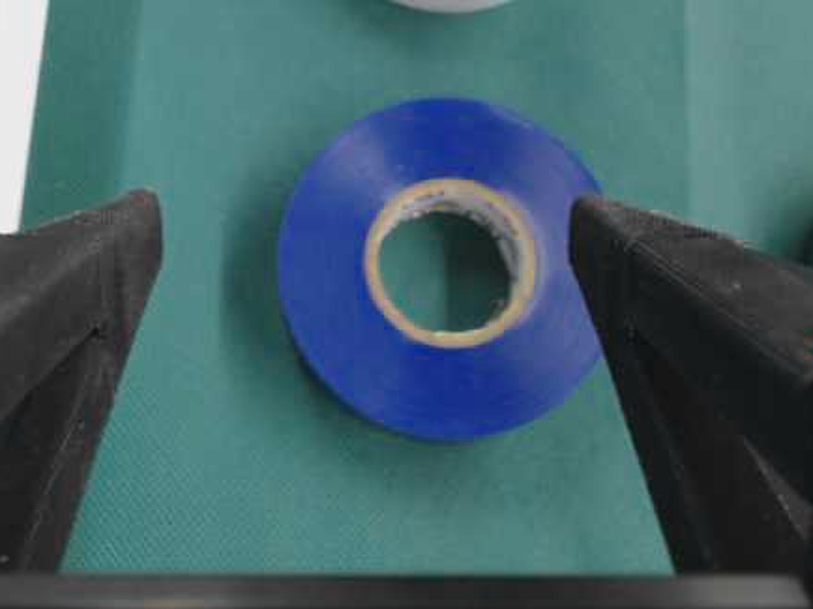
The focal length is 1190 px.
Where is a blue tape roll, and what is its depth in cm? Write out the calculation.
Pixel: (426, 156)
Edges: (439, 100), (439, 439)
Size in the image = 439 − 100 = 339 px
Real size ≈ 7.4 cm
Distance from the camera = focal length × real size ÷ size in the image = 1190 × 7.4 ÷ 339 = 26.0 cm
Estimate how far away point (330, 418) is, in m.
0.263
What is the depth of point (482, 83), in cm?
28.8
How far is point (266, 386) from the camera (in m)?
0.264
